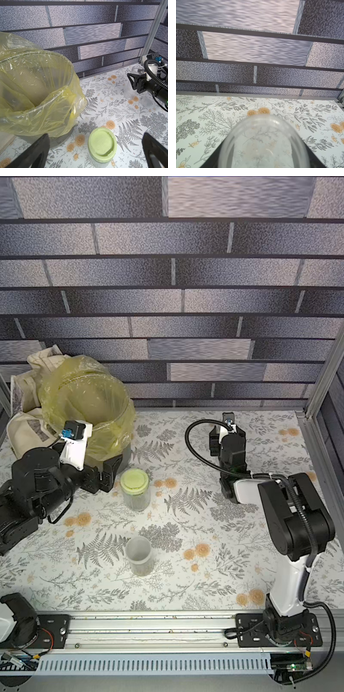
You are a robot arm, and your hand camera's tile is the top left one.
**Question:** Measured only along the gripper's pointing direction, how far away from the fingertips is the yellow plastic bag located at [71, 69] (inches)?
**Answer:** 7.2 inches.

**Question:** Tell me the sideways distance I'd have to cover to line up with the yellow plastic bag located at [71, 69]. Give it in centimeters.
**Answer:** 6.4 centimeters left.

